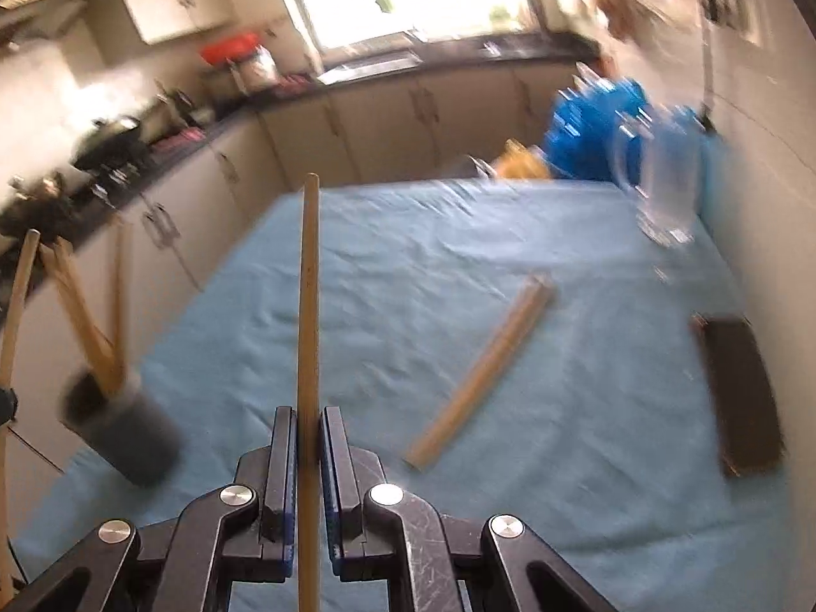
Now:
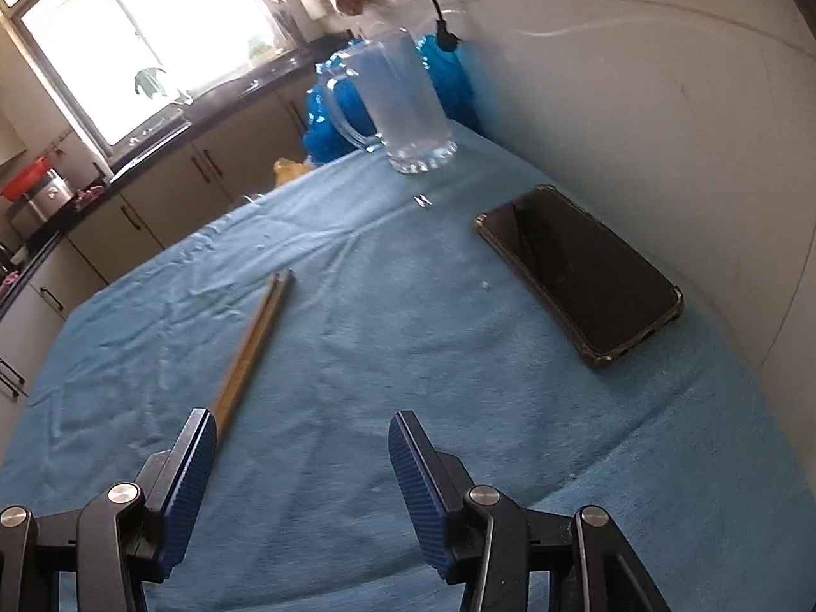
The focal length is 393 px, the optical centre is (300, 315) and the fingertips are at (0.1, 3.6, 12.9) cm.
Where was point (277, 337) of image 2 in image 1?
[535, 333]
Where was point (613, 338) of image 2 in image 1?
[745, 460]
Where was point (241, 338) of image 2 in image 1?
[504, 318]
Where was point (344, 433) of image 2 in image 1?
[572, 436]
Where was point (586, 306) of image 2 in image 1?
[737, 429]
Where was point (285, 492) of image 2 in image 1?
[521, 465]
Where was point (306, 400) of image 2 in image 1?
[551, 398]
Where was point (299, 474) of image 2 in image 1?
[534, 456]
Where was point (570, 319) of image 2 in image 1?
[726, 432]
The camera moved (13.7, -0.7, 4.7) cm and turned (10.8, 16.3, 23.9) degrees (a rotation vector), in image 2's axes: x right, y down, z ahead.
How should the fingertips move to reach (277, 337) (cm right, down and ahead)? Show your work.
Match in image 1: (535, 333)
Lens distortion: too large to triangulate
Depth ≈ 30.7 cm
Right of the camera = (x − centre x) × depth / focal length = (277 − 300) × 30.7 / 393 = -1.8 cm
Down from the camera = (y − centre y) × depth / focal length = (337 − 315) × 30.7 / 393 = 1.7 cm
From the fingertips = (right, down, depth) − fingertips = (-1.8, 1.7, 30.7) − (0.1, 3.6, 12.9) = (-1.9, -1.9, 17.8) cm
Would the fingertips close on that exact spot? no
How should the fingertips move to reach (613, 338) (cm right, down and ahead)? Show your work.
Match in image 1: (745, 460)
Lens distortion: too large to triangulate
Depth ≈ 15.9 cm
Right of the camera ≈ 16.6 cm
Down from the camera ≈ 1.2 cm
From the fingertips = (right, down, depth) − fingertips = (16.6, 1.2, 15.9) − (0.1, 3.6, 12.9) = (16.5, -2.4, 3.0) cm
Would the fingertips close on that exact spot? no
